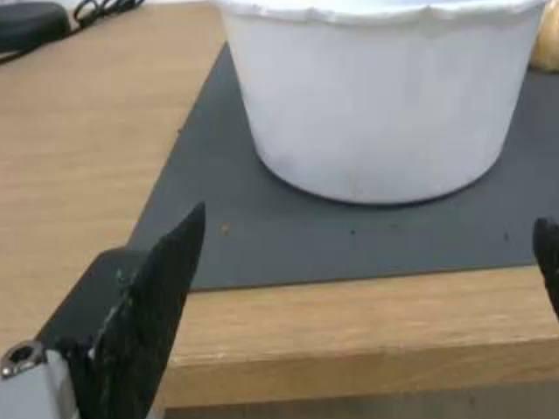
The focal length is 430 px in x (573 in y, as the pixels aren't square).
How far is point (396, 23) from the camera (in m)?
0.203
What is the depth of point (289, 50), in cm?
22.3
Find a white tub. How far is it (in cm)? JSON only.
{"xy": [380, 52], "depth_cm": 21.1}
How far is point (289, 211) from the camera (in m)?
0.272
